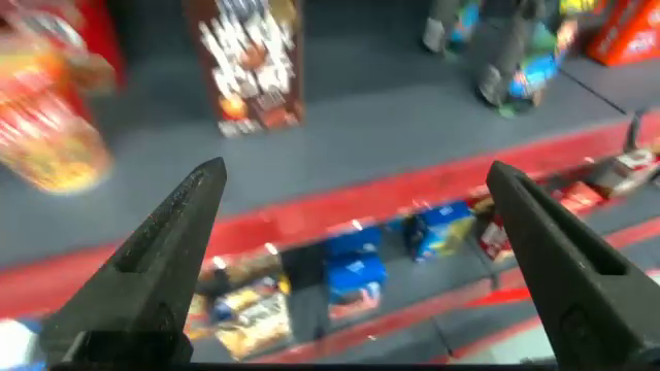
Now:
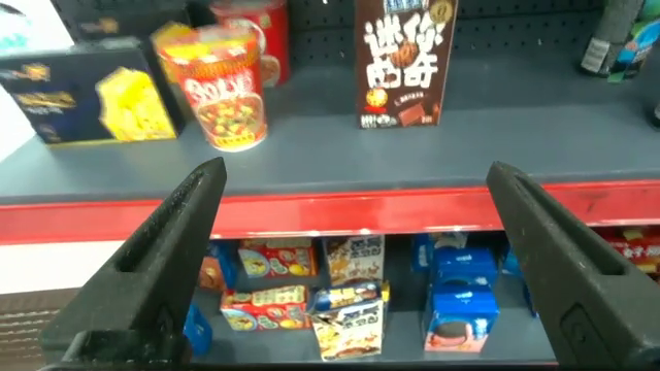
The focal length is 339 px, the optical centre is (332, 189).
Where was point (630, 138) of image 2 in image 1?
[465, 115]
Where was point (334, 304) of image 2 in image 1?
[235, 309]
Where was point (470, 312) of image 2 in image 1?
[363, 280]
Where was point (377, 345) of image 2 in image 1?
[286, 330]
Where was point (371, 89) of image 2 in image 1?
[224, 95]
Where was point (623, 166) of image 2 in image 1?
[462, 145]
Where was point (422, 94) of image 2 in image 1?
[281, 95]
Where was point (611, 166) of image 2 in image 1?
[453, 146]
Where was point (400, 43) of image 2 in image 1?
[247, 47]
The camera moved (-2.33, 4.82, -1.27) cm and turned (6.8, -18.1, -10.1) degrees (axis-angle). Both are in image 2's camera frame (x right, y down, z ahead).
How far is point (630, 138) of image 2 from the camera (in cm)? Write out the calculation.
Same point in image 1: (465, 115)
Lens distortion: small
Corrected for the turn = (465, 115) rotated by (-6.8, 18.1, 10.1) degrees = (618, 185)
Parallax in y = 185 - 138 = 47 px
Pixels from centre = 185 - 189 = -4 px
Depth = (focal length * move down - pixels from centre * move ahead) / parallax = (339 * 4.82 - (-4) * (-1.27)) / 47 = (1633.98 - 5.08) / 47 = 1628.9 / 47 = 34.7 cm
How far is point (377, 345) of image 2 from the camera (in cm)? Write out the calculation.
Same point in image 1: (286, 330)
Lens distortion: small
Corrected for the turn = (286, 330) rotated by (-6.8, 18.1, 10.1) degrees = (365, 378)
Parallax in y = 378 - 345 = 33 px
Pixels from centre = 378 - 189 = 189 px
Depth = (focal length * move down - pixels from centre * move ahead) / parallax = (339 * 4.82 - 189 * (-1.27)) / 33 = (1633.98 - (-240.03)) / 33 = 1874.01 / 33 = 56.8 cm
